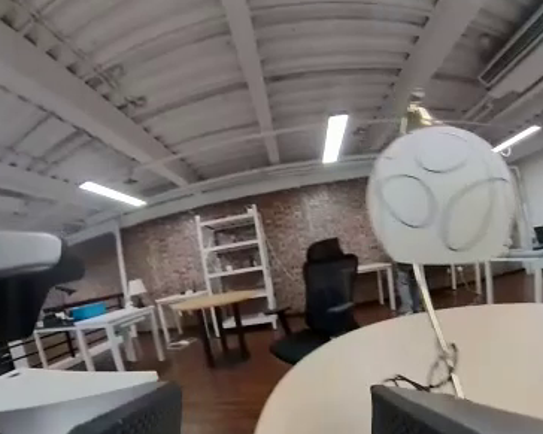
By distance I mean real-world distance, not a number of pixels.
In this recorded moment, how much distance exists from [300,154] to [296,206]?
3.204 feet

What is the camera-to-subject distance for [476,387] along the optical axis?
0.24 m

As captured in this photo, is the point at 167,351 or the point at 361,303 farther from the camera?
the point at 361,303

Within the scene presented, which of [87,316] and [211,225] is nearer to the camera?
[87,316]

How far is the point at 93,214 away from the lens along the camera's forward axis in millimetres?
4432

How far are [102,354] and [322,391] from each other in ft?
15.36

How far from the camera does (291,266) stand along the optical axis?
4.15 m

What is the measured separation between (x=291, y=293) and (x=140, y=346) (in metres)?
2.97

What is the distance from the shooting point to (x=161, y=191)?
14.930 feet

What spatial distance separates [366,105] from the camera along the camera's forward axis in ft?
10.19

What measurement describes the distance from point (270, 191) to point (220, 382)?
3391 mm

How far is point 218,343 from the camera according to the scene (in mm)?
2985

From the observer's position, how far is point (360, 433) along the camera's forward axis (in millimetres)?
233

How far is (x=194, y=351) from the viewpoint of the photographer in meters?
2.77

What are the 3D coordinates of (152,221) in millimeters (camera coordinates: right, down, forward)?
(-2549, 15, 4615)

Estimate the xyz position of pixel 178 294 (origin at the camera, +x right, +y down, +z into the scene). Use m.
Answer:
(-1.948, 1.530, 4.256)

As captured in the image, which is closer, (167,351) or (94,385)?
(94,385)

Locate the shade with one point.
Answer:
(443, 215)
